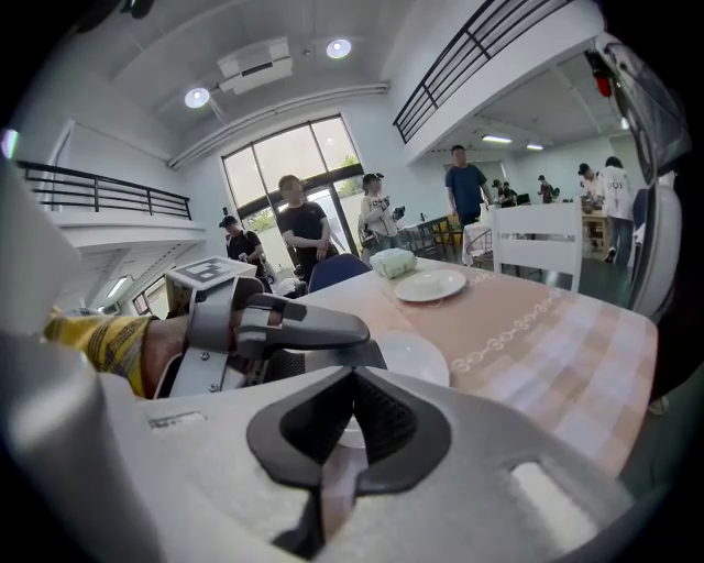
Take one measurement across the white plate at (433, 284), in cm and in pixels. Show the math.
True size: about 14.5 cm
Edges: (394, 290), (465, 280)
Apparent size = sqrt((465 - 394)^2 + (290 - 280)^2) = 72 px
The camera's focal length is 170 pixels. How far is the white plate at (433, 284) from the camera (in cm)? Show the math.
Depth = focal length * true size / apparent size = 170 * 14.5 / 72 = 34.2 cm
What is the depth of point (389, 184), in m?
3.740
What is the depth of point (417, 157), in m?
3.343
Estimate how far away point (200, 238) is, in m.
3.307
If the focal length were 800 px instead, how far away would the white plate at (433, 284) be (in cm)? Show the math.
Depth = focal length * true size / apparent size = 800 * 14.5 / 72 = 161.1 cm
